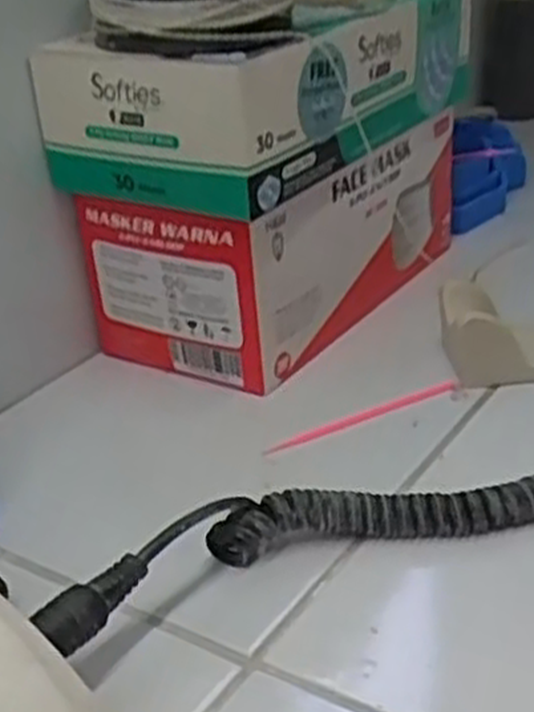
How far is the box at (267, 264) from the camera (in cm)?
50.6
